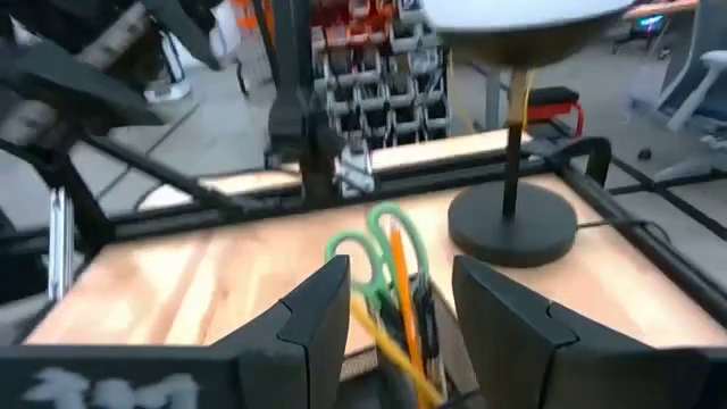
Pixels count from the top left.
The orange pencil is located 14.4 centimeters from the end effector's fingertips.
